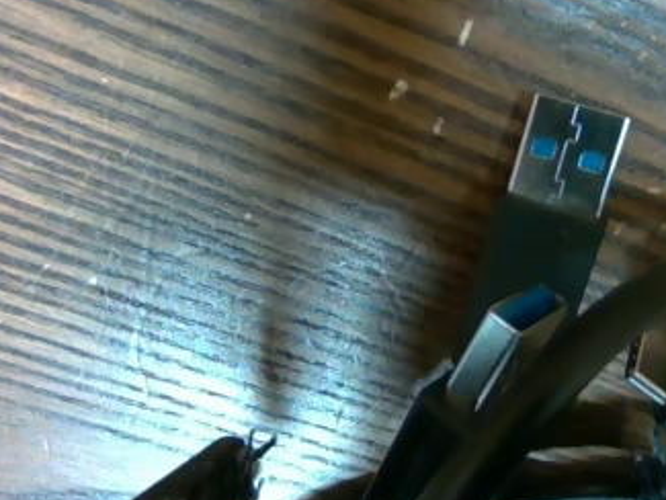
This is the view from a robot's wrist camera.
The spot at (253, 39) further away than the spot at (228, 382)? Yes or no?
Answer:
no
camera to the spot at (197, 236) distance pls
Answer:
3.8 inches
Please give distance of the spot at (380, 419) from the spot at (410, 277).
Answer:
1.0 inches
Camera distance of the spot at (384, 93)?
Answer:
3.3 inches
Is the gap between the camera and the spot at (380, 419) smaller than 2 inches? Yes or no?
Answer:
no
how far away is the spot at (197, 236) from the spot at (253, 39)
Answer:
1.1 inches
